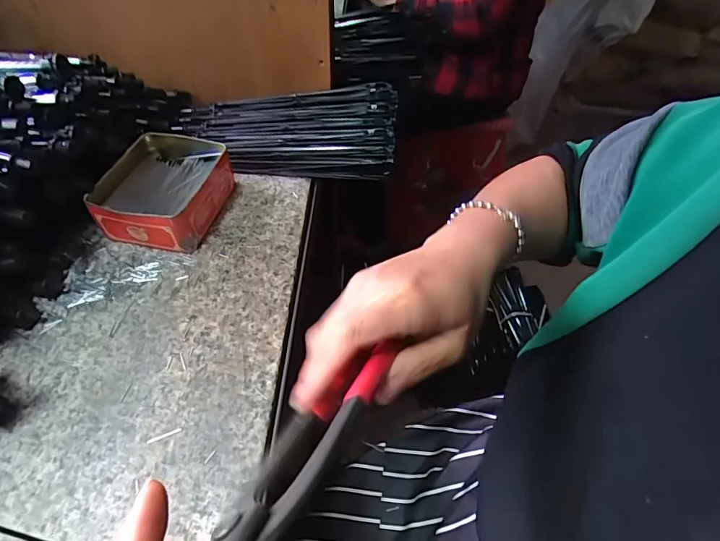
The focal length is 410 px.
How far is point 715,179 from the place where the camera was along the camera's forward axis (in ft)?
0.736

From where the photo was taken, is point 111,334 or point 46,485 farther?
point 111,334

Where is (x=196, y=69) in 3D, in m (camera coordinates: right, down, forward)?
(-0.232, -0.285, 0.588)

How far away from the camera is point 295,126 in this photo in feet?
1.679

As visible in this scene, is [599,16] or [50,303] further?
[599,16]

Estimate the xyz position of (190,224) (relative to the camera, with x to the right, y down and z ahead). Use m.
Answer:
(-0.157, -0.043, 0.384)

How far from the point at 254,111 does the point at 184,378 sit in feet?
1.195

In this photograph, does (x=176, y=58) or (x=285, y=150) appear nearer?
(x=285, y=150)

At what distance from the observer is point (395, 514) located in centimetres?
42.1

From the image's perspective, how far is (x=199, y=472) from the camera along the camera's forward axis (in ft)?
0.919

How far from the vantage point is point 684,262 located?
0.758ft

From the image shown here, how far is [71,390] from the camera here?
31.3 cm

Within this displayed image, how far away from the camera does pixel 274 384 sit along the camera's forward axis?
12.63 inches

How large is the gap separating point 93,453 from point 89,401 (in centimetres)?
4.0

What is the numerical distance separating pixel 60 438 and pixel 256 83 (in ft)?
1.623

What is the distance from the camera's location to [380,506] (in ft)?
1.399

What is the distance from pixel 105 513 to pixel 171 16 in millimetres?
563

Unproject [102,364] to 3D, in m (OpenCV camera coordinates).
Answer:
(-0.204, 0.075, 0.328)

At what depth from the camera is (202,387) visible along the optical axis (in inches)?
12.49

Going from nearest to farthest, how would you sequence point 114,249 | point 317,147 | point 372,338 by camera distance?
1. point 372,338
2. point 114,249
3. point 317,147

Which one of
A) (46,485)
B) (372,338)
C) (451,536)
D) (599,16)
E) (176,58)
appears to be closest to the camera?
(372,338)

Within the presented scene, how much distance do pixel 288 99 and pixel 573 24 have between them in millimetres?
1735
